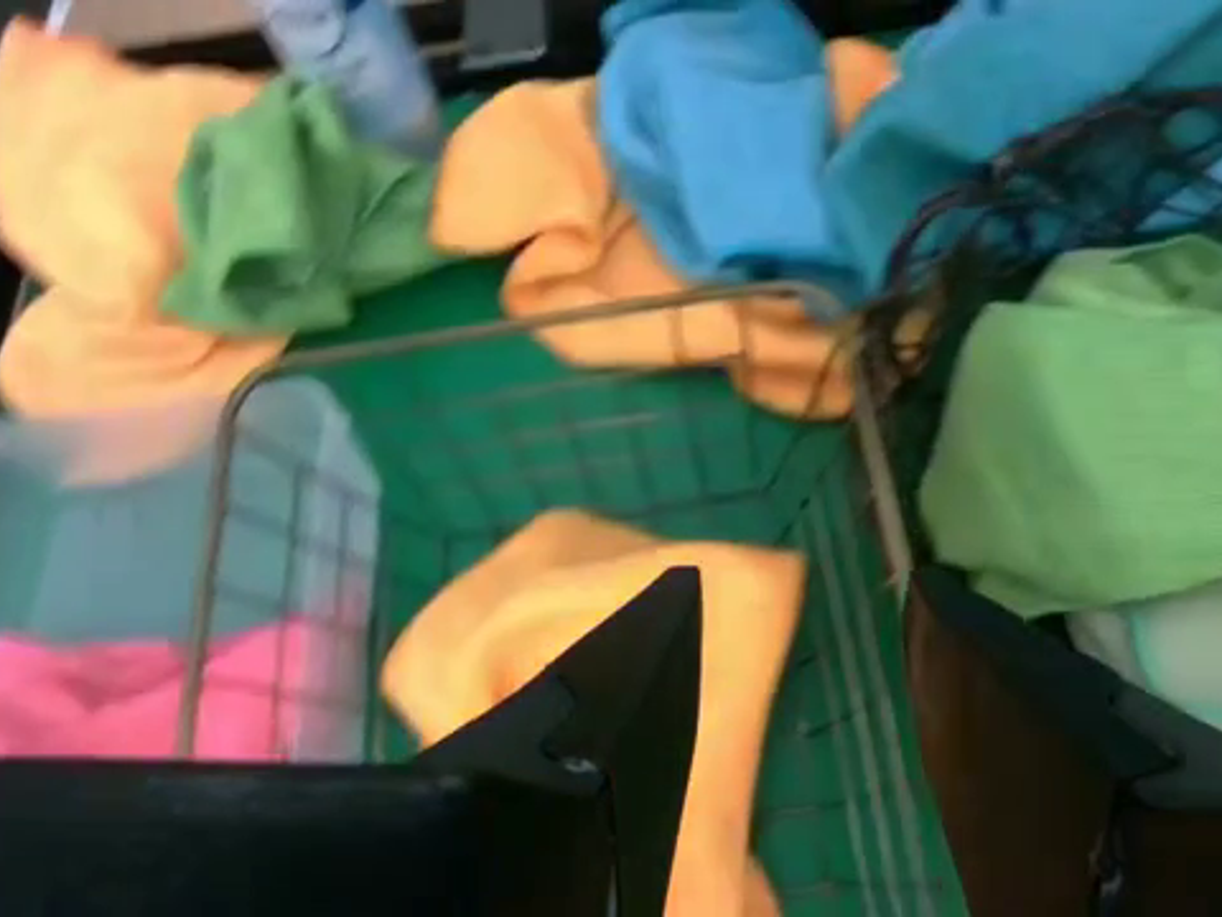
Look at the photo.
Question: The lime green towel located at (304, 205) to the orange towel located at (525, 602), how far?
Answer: 22.4 centimetres

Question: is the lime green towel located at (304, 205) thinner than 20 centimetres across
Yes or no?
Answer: yes

